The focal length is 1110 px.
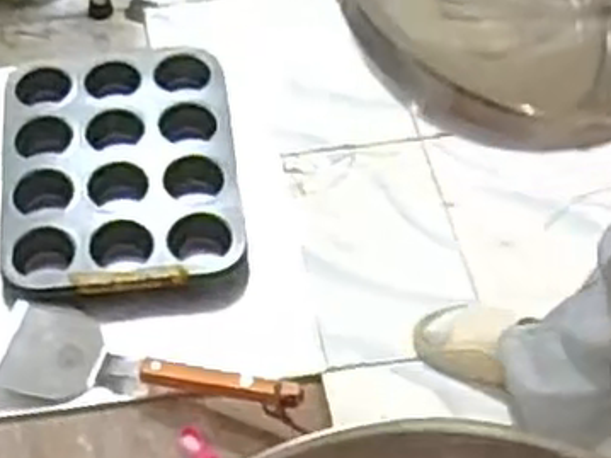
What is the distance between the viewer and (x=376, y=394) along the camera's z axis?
146.8cm

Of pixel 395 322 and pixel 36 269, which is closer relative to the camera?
pixel 36 269

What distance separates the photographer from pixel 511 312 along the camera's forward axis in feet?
4.98

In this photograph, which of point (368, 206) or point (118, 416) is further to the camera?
point (368, 206)

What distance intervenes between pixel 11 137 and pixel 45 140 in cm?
2.9

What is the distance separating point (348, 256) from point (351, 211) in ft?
0.27

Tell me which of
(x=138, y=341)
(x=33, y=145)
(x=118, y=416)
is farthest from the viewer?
(x=138, y=341)

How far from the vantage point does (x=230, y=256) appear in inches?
32.68

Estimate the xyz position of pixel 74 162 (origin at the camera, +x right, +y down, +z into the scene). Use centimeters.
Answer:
(-18.4, -5.3, 87.2)

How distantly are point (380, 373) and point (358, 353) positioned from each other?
0.04m

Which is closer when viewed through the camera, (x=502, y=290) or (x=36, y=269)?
(x=36, y=269)

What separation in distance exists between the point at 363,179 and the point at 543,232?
0.28 meters

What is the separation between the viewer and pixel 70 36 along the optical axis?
1.87 m

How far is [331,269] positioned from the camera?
5.269 ft

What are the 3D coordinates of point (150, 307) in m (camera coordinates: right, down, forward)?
(-0.115, 0.058, 0.814)

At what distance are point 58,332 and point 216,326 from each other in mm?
716

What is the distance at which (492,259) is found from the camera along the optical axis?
160.2 cm

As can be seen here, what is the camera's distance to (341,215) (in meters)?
1.67

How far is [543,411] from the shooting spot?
1358 mm

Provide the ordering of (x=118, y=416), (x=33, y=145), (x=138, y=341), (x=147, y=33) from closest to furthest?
(x=118, y=416) → (x=33, y=145) → (x=138, y=341) → (x=147, y=33)

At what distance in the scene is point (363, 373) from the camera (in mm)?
1491

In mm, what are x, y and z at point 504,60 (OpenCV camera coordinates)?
(120, -103, 706)

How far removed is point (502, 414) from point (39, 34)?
39.46 inches
